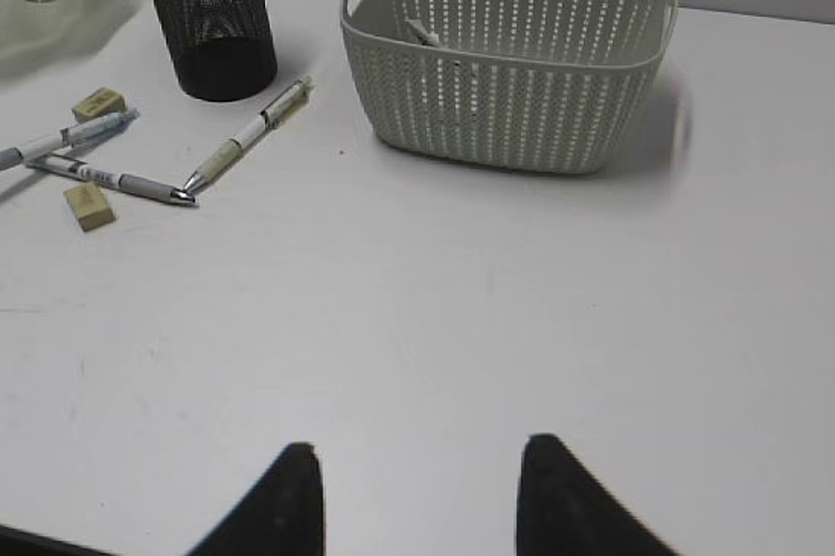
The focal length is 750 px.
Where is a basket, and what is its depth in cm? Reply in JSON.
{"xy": [526, 84], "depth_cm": 44.6}
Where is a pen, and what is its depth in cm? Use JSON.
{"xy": [293, 98], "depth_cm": 56.1}
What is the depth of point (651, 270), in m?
0.452
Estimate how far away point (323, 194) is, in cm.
50.4
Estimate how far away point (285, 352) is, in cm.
42.1
